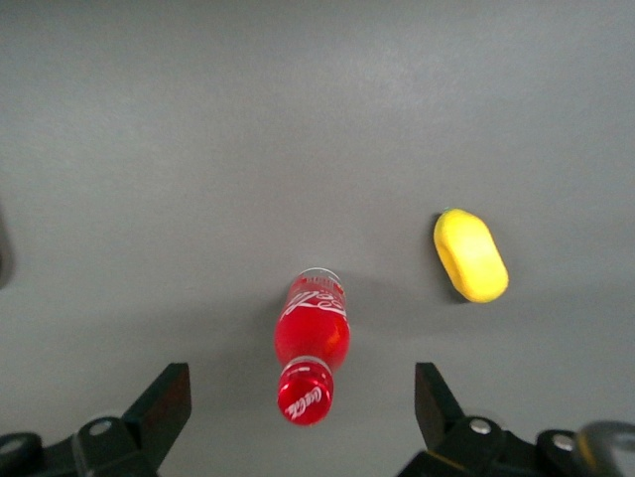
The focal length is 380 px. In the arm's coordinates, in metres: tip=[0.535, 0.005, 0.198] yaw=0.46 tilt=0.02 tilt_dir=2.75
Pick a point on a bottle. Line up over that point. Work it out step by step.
Bottle: pixel (311, 338)
Where the gripper would land: (309, 303)
Error right in the picture ≈ 0.002 m
Error up in the picture ≈ -0.012 m
Picture right, in the arm's axes = (cos(yaw), sin(yaw)) = (cos(0.46), sin(0.46)) = (0.896, 0.444)
Picture up, in the arm's axes = (-sin(yaw), cos(yaw)) = (-0.444, 0.896)
Move = error right × picture right + error up × picture up = 0.002 × (0.896, 0.444) + (-0.012) × (-0.444, 0.896) = (0.007, -0.010) m
Target = tip + move = (0.535, 0.005) + (0.007, -0.010) = (0.542, -0.005) m
Length of the move = √(0.007² + (-0.010)²) = 0.012 m
Lined up already (within 0.02 m)? 0.012 < 0.02, so yes
